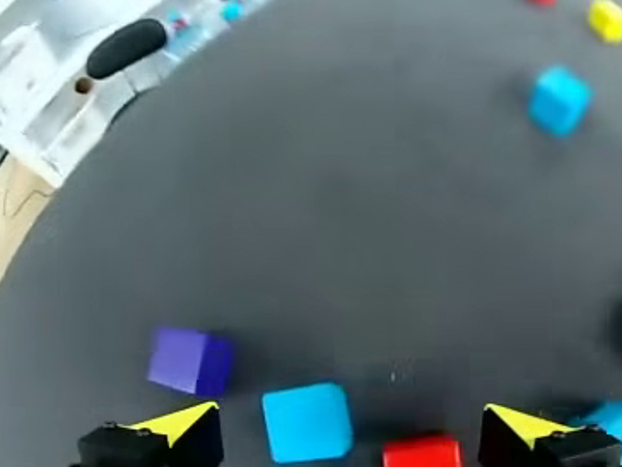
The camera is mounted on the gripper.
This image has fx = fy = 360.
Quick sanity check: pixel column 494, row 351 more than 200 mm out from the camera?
no
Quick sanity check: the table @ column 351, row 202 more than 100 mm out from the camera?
yes
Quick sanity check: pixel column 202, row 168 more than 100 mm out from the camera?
yes
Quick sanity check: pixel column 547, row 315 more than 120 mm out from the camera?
yes
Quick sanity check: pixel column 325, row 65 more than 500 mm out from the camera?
no
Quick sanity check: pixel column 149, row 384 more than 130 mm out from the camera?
yes
